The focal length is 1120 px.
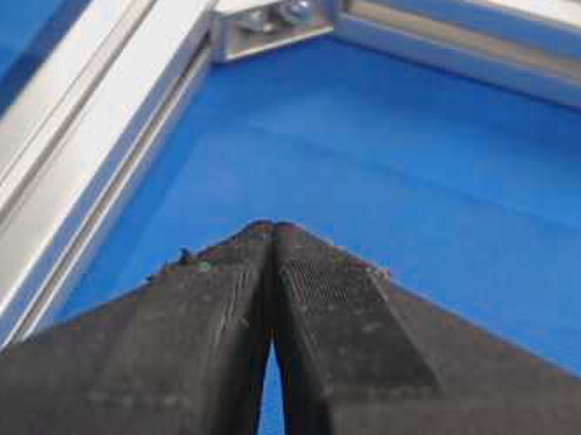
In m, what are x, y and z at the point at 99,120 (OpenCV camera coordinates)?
(-0.047, -0.024, 0.275)

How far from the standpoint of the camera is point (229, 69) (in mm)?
325

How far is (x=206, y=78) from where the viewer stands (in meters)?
0.322

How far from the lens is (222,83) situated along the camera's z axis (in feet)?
1.056

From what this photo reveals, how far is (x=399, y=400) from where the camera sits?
3.02 inches

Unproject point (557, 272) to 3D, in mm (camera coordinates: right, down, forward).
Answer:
(68, 14, 288)

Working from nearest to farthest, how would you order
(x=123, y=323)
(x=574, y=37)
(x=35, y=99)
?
(x=123, y=323) < (x=35, y=99) < (x=574, y=37)

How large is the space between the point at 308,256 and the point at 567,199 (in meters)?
0.193

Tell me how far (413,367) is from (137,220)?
207 mm

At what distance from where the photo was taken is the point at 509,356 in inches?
3.40

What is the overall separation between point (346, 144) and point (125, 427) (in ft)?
0.791

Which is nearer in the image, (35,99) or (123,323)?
(123,323)

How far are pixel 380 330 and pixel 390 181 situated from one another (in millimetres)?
210

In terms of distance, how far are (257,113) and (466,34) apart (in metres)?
0.067

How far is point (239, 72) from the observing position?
325 millimetres

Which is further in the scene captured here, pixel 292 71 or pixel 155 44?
pixel 292 71

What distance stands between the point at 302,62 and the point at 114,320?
0.792 ft

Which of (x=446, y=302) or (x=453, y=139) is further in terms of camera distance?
(x=453, y=139)

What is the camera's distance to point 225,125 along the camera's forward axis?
31.0 centimetres

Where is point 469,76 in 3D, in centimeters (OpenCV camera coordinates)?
(5.3, -4.2, 33.1)

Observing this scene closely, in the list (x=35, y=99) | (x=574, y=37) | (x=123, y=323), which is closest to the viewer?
(x=123, y=323)

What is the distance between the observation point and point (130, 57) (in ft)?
0.962

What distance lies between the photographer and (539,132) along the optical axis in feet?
1.051
